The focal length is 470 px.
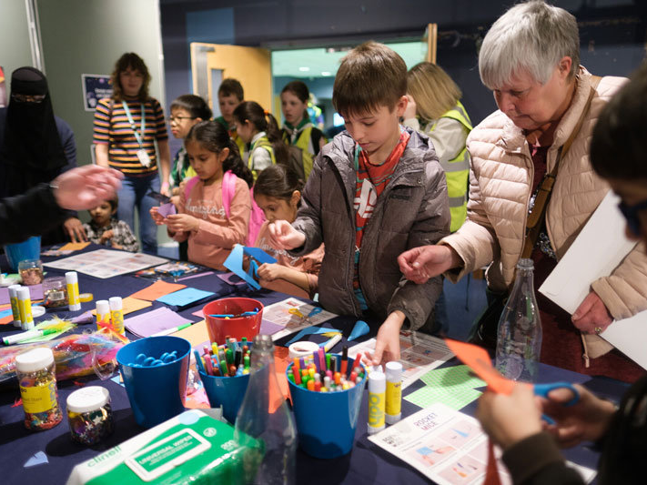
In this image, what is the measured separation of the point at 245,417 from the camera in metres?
0.85

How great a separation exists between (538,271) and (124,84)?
3866 millimetres

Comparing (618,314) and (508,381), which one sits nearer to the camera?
(508,381)

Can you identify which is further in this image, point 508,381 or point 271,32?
point 271,32

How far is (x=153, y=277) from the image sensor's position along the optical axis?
2.18 meters

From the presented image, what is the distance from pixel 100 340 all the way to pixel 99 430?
1.30 ft

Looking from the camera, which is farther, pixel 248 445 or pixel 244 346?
pixel 244 346

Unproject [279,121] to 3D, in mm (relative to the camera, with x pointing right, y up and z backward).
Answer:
(-774, 2134, -8287)

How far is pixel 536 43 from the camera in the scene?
1274 millimetres

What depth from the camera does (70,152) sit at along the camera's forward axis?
319 cm

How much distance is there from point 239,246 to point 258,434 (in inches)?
46.7

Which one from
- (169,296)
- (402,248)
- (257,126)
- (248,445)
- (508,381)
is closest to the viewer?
(508,381)

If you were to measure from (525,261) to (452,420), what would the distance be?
435 millimetres

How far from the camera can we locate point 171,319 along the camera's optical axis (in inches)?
66.2

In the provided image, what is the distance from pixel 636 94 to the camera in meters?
0.51

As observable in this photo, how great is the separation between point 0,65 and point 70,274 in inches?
132

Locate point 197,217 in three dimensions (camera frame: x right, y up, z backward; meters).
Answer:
(-0.76, 0.15, -2.81)

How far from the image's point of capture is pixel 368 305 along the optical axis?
1694 millimetres

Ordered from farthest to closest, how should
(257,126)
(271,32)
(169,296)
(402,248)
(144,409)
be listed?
(271,32), (257,126), (169,296), (402,248), (144,409)

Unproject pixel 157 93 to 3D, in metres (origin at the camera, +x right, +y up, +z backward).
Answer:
(-1.92, 1.73, -5.40)

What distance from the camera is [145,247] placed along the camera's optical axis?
4.55 meters

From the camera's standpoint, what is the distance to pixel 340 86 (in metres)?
1.50

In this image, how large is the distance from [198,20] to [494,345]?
6.36 metres
